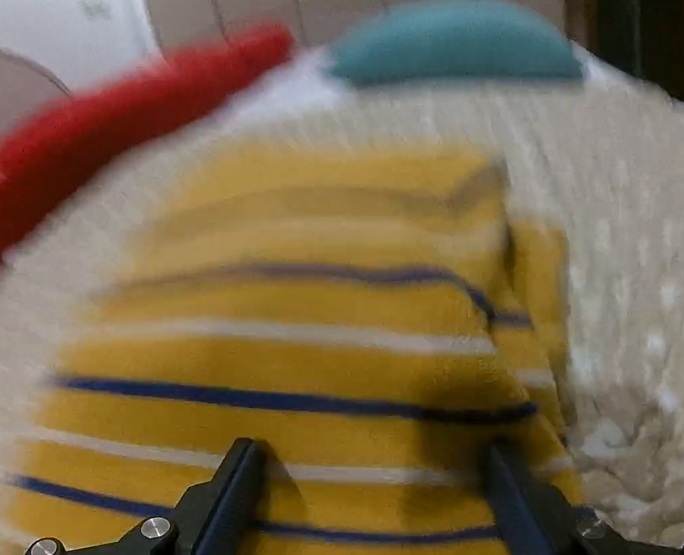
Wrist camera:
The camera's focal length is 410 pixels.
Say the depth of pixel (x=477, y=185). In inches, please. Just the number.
6.2
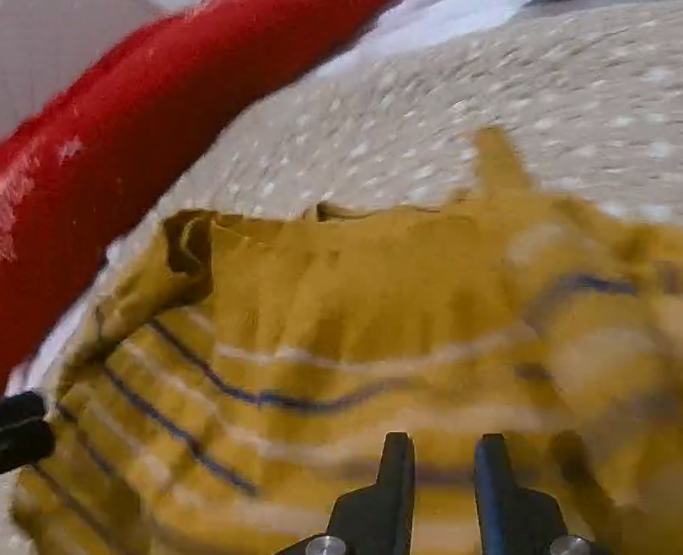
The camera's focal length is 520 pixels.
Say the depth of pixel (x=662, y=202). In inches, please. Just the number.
8.9
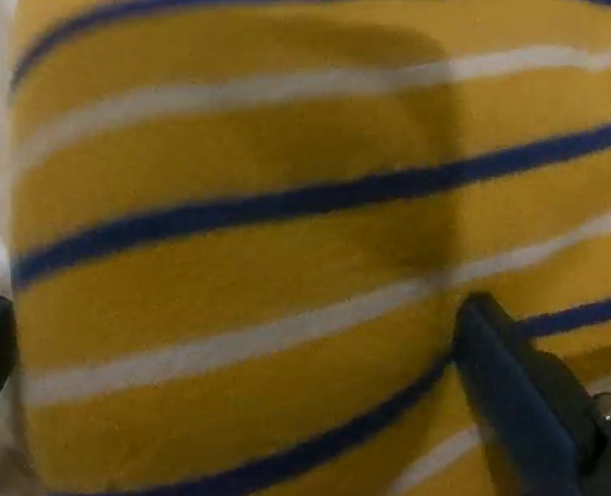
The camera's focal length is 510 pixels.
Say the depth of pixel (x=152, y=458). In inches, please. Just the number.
3.0
